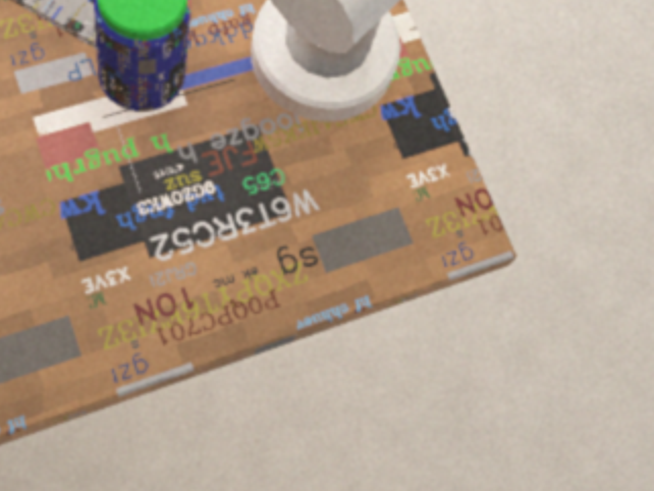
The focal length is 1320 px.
pixel <608, 489> depth value (cm): 190
measured distance pixel <104, 41> to pixel <608, 489> (cm): 117
pixel <104, 41> z distance from camera (cm): 101
measured depth of pixel <412, 369> (cm): 191
pixel <194, 182> depth from viewpoint (cm): 110
pixel <412, 369> ↔ pixel <439, 174> distance (cm): 82
pixel <439, 174> distance to camera (cm): 113
